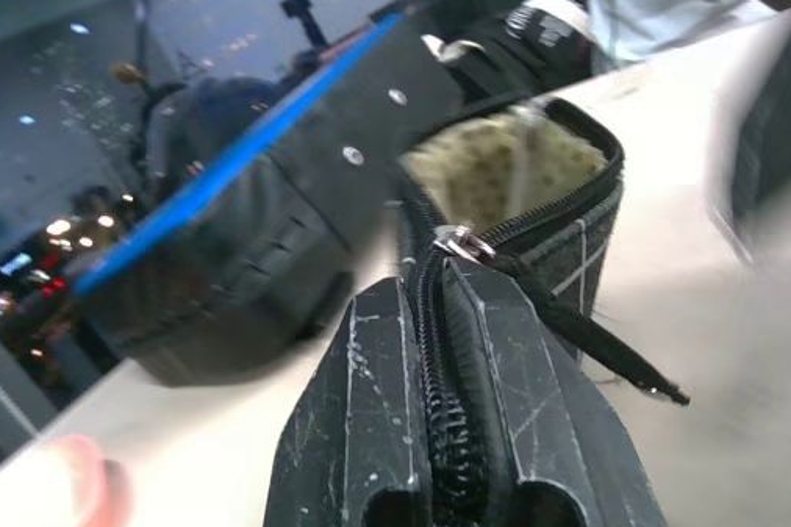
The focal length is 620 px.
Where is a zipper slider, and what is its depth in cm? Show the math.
Position in the image: (455, 240)
Edges: (435, 233), (494, 250)
Apparent size = √((494 - 435)² + (250 - 233)²) = 61 px
Real size ≈ 1.1 cm
Depth = focal length × real size / apparent size = 620 × 1.1 / 61 = 11.2 cm
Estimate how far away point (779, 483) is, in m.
0.166
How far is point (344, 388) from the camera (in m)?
0.065
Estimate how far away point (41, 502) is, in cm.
35.1
